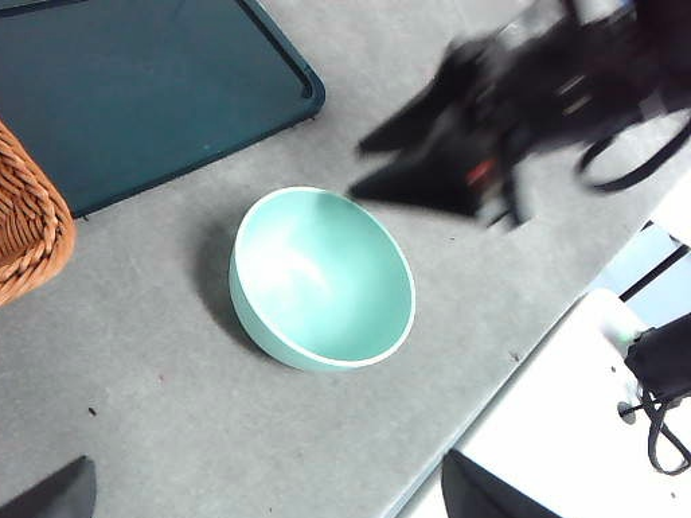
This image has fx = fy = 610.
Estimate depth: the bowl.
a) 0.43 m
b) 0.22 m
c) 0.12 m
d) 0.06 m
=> a)
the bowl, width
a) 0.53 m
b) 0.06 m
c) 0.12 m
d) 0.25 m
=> c)
